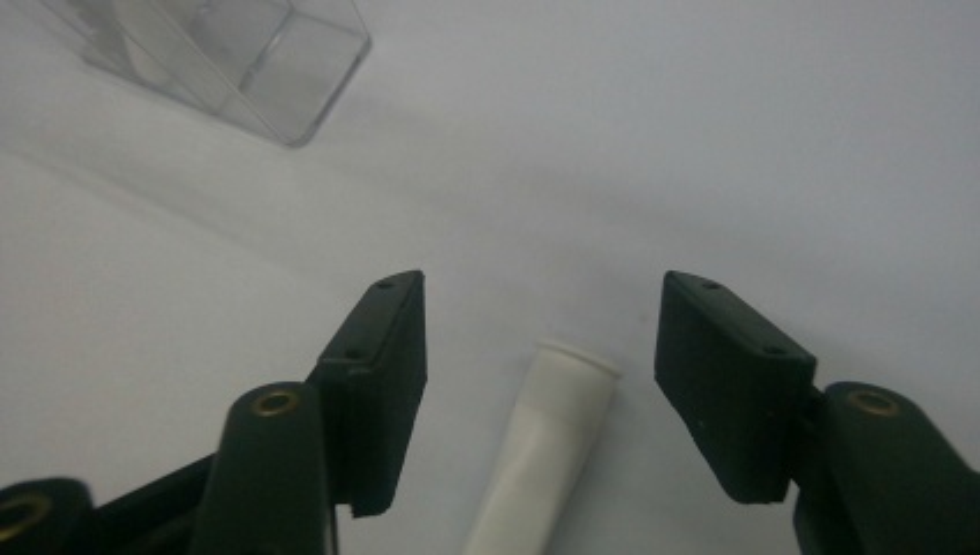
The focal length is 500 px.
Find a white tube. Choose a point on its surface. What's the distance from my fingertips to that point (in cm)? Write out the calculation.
Where the fingertips would meet: at (529, 306), depth ≈ 11.2 cm
White tube: at (548, 452), depth ≈ 14.0 cm
Ahead = object depth − fingertip depth = 14.0 − 11.2 = 2.8 cm
Right of the fingertips ≈ 0.8 cm
Down from the fingertips ≈ 4.2 cm
Total distance = √(ahead² + right² + down²) = √(2.8² + 0.8² + 4.2²) = 5.1 cm
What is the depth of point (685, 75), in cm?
18.4
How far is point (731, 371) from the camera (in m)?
0.076
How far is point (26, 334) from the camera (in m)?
0.185
